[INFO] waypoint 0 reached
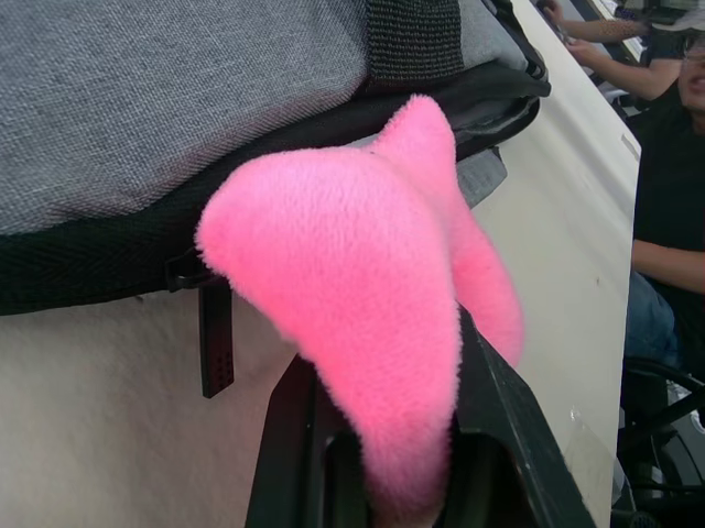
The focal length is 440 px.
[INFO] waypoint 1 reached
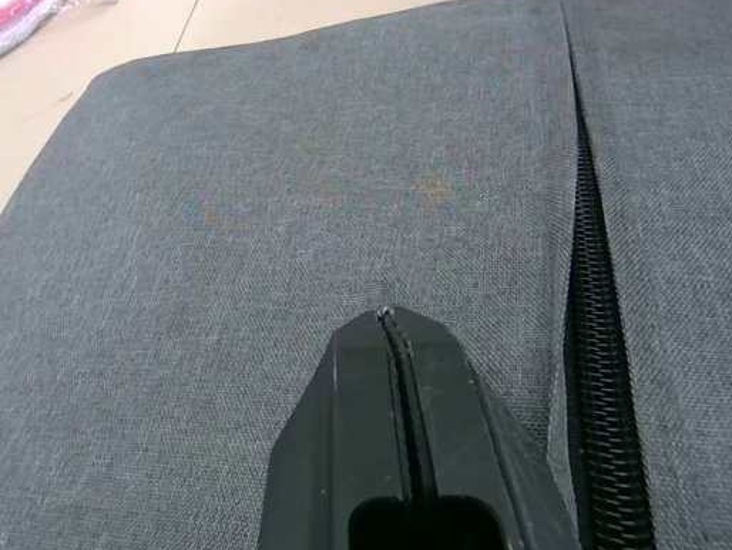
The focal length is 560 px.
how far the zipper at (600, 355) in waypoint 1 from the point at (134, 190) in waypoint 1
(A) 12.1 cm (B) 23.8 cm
(A) 12.1 cm
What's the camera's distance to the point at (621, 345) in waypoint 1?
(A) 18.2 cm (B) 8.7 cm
(B) 8.7 cm
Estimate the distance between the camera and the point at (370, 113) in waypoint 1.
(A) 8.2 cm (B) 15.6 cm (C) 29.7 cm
(B) 15.6 cm
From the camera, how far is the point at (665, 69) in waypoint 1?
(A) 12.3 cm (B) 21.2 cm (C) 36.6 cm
(A) 12.3 cm
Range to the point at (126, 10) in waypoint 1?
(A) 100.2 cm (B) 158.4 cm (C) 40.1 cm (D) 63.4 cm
(C) 40.1 cm
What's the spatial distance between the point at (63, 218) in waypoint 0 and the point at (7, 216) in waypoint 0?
0.9 cm
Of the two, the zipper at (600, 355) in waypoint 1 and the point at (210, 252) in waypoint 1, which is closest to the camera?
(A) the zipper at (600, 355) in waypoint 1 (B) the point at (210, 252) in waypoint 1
(A) the zipper at (600, 355) in waypoint 1
